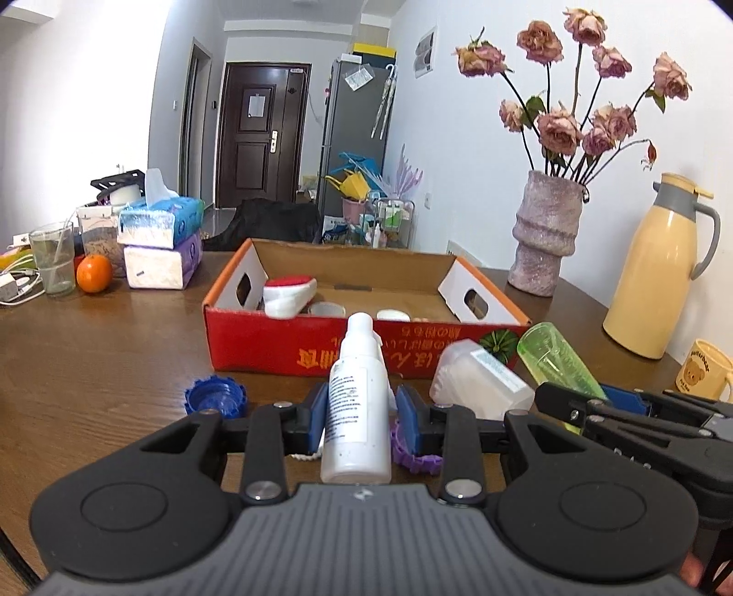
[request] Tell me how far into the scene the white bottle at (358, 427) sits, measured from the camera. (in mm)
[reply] 120 mm
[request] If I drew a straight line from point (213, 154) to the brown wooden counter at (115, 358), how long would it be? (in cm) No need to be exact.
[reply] 464 cm
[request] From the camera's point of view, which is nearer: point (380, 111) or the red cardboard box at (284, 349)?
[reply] The red cardboard box at (284, 349)
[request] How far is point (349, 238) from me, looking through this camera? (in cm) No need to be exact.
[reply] 267 cm
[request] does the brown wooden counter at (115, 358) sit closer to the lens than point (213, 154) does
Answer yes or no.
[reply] Yes
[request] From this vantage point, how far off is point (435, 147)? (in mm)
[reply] 1855 mm
